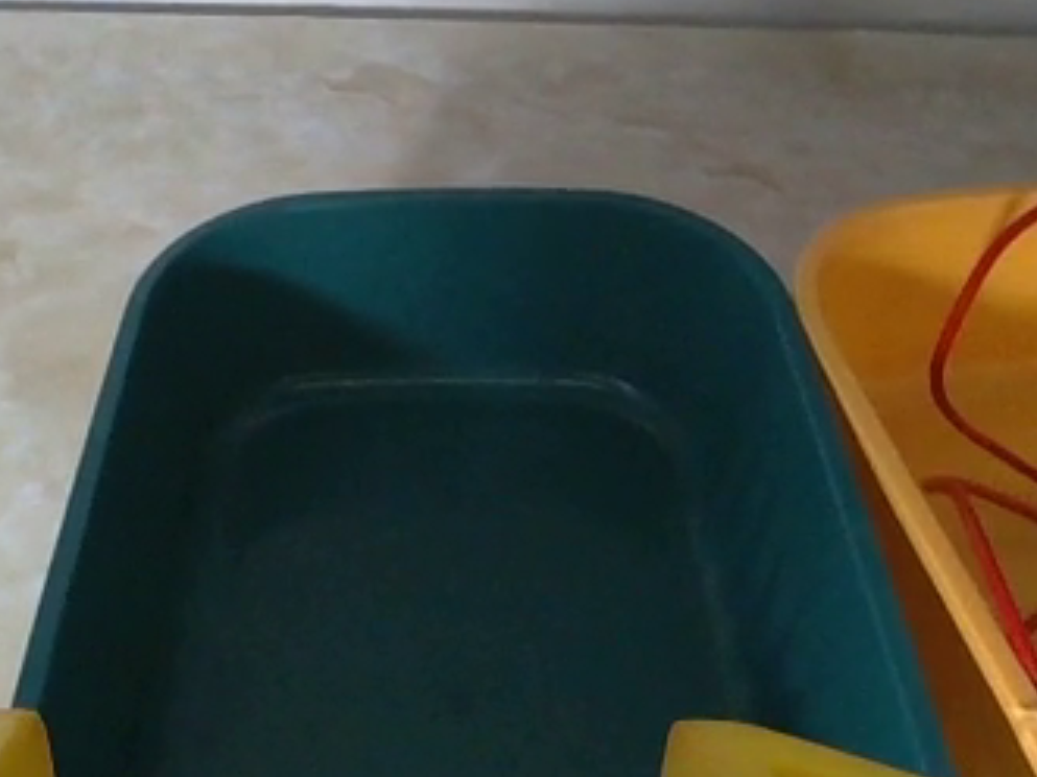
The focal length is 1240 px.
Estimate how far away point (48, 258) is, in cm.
43.5
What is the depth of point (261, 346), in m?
0.355
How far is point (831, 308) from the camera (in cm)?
31.6
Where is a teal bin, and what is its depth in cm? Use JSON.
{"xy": [468, 490], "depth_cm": 33.9}
